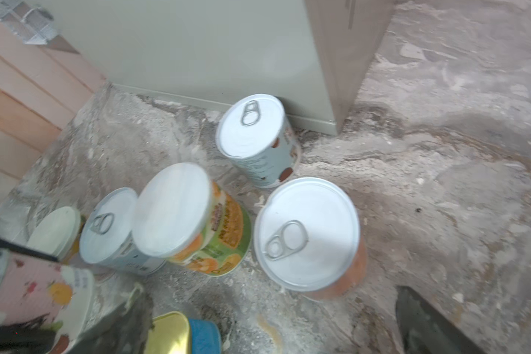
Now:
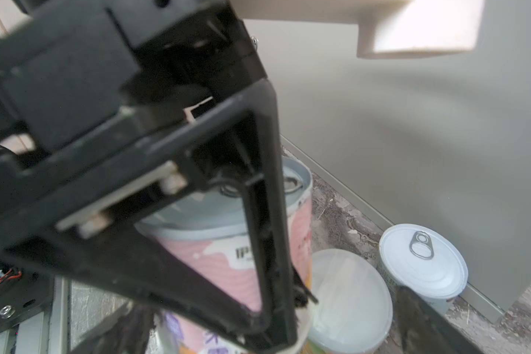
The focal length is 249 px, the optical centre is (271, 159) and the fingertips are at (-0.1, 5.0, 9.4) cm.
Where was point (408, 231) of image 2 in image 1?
[239, 109]
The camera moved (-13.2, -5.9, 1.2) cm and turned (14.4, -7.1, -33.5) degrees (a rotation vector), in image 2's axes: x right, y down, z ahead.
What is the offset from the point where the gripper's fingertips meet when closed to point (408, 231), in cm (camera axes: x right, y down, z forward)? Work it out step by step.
Match in image 1: (239, 109)
Lens distortion: small
Without the rotation = (239, 109) rotated by (-14.4, 7.1, 33.5) degrees = (283, 169)
Parallax in x = 283 - 408 = -125 px
Pixels from centre = 283 - 271 = 12 px
Depth = (focal length * move right - pixels from centre * move ahead) / parallax = (249 * (-13.2) - 12 * 1.2) / (-125) = (-3286.8 - 14.4) / (-125) = -3301.2 / (-125) = 26.4 cm
Right of the camera ~ 14.6 cm
Down from the camera ~ 7.2 cm
From the fingertips = (right, down, depth) - fingertips = (14.6, 7.2, 26.4) - (-0.1, 5.0, 9.4) = (14.7, 2.2, 17.0) cm
Between the fingers? no
